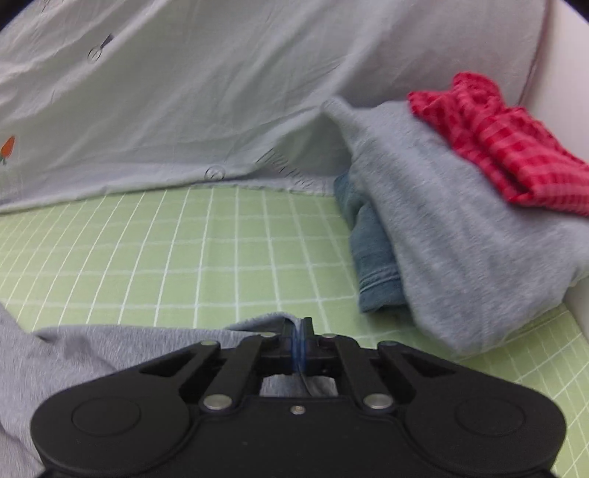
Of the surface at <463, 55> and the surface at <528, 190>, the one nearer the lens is the surface at <528, 190>.
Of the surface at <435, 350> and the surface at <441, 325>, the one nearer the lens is the surface at <441, 325>.
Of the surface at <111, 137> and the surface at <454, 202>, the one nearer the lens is the surface at <454, 202>.
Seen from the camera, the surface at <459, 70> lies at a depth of 284 mm.
